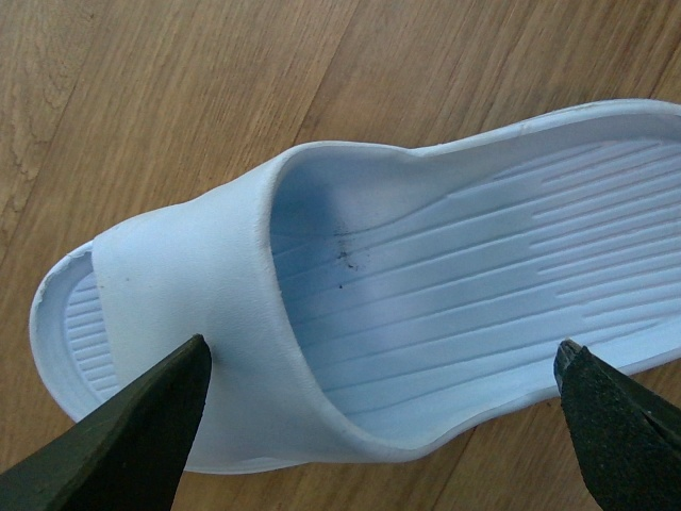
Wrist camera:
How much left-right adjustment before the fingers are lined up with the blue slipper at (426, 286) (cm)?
Maybe 1.9 centimeters right.
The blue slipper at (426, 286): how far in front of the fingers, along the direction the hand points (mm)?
38 millimeters or so.
